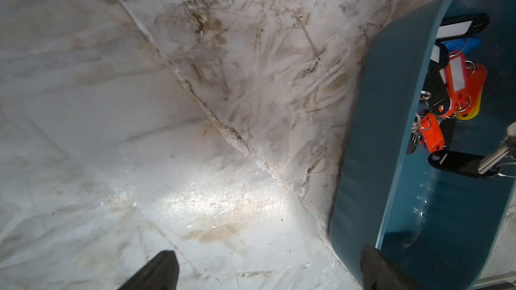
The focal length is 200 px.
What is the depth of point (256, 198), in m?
0.17
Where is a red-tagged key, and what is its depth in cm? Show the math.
Pixel: (431, 132)
Edges: (426, 115), (436, 150)
Span in pixels = √((436 − 426)² + (150 − 115)²) = 36 px
Real span ≈ 3.9 cm
Distance = focal length × real span ÷ span in pixels = 200 × 3.9 ÷ 36 = 21.7 cm
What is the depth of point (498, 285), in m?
0.37
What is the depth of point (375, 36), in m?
0.18
